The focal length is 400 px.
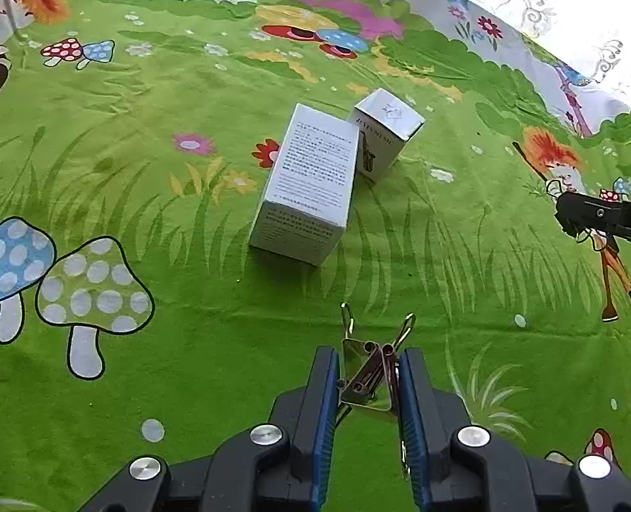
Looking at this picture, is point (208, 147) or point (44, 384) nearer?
point (44, 384)

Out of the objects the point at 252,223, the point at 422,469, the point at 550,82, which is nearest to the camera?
the point at 422,469

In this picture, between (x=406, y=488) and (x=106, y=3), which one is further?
(x=106, y=3)

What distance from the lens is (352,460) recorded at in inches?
6.63

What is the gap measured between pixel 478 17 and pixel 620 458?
0.568 m

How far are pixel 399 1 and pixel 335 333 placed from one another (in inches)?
17.16

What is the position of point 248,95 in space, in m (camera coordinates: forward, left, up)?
(0.270, 0.050, 0.114)

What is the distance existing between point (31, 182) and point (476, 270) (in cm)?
28.2

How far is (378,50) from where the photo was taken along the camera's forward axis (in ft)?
1.249

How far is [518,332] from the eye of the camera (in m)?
0.242

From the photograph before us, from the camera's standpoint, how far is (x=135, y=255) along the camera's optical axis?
0.599 ft

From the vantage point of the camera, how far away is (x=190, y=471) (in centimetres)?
6.9

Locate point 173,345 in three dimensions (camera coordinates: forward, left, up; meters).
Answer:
(0.169, 0.064, -0.039)

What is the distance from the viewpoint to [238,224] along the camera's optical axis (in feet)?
0.699

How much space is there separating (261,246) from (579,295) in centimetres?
26.7

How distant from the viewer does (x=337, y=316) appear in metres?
0.205

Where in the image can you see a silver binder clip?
(369, 374)

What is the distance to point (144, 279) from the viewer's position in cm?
17.9
